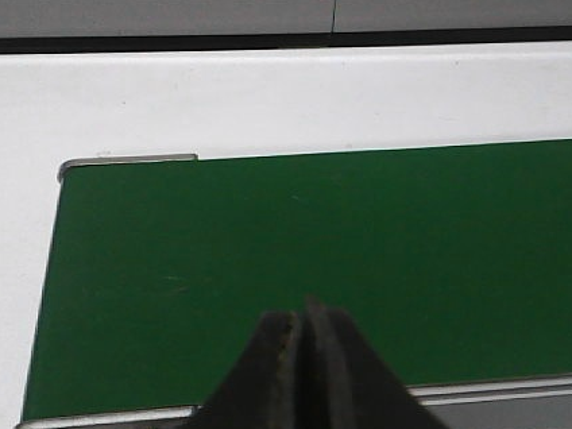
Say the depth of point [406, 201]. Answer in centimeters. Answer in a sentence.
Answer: From the lens, point [406, 201] is about 37.4 centimeters away.
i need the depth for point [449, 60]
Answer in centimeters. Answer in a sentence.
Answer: The camera is separated from point [449, 60] by 55.5 centimeters.
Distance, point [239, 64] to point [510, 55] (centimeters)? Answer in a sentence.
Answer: The vector from point [239, 64] to point [510, 55] has a length of 23.0 centimeters.
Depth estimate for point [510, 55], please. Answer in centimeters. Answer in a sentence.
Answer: Point [510, 55] sits 55.9 centimeters from the camera.
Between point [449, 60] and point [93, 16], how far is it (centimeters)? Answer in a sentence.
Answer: distance from point [93, 16] to point [449, 60] is roughly 29.5 centimeters
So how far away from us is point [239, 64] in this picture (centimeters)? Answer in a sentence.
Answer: From the lens, point [239, 64] is about 54.8 centimeters away.
